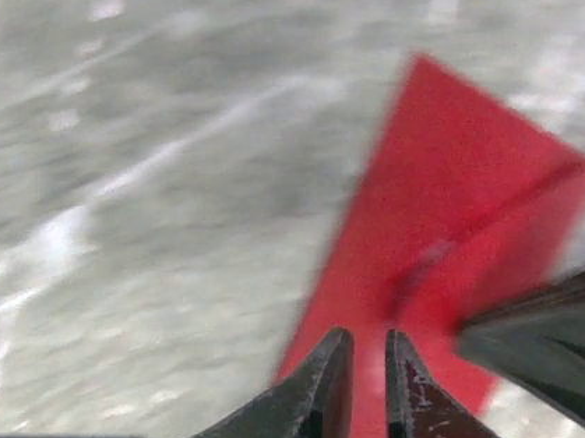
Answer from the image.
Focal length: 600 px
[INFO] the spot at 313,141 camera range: 0.194m
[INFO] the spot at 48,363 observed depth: 0.184m
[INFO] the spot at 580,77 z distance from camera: 0.226m
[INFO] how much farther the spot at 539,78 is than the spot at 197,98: 0.041m
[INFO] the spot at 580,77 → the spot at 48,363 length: 0.211m
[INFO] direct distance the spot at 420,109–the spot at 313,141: 0.040m
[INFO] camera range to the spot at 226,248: 0.194m
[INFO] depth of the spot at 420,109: 0.203m
